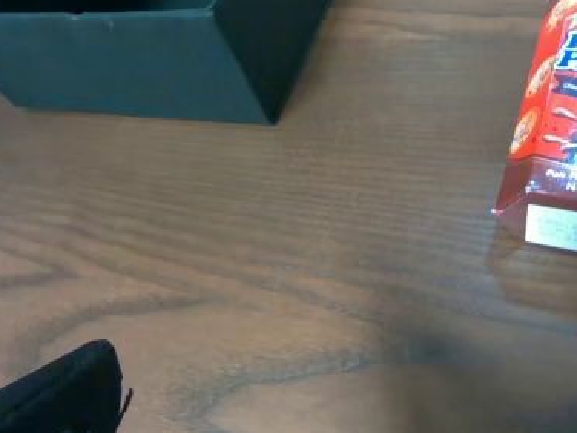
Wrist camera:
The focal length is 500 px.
Does the point at column 19, row 5 or the point at column 161, row 396 sit farther from the camera?
point at column 19, row 5

Camera-wise, the point at column 19, row 340 or the point at column 247, row 366, which is closer?
point at column 247, row 366

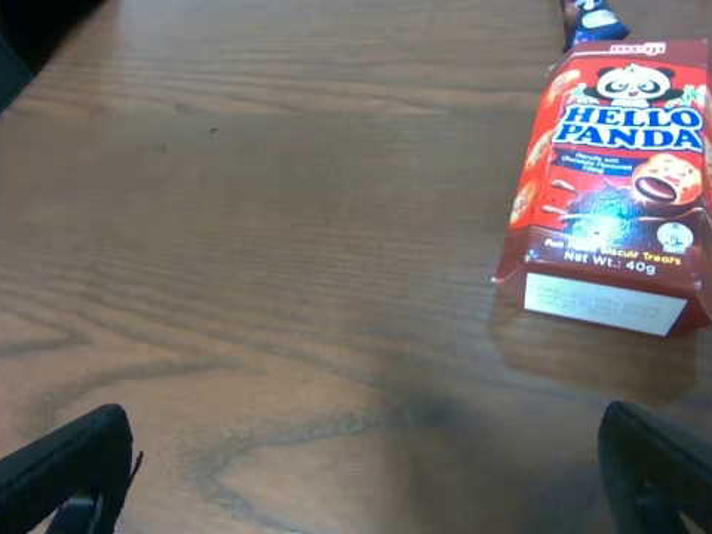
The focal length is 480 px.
Does the point at column 585, row 279 or the point at column 396, row 214 sit farther from the camera?
point at column 396, row 214

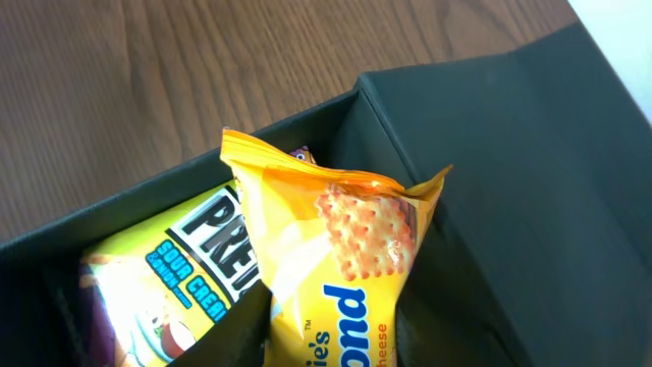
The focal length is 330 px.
Does the point at column 427, row 33 or the point at column 578, row 270 sit farther from the camera?
point at column 427, row 33

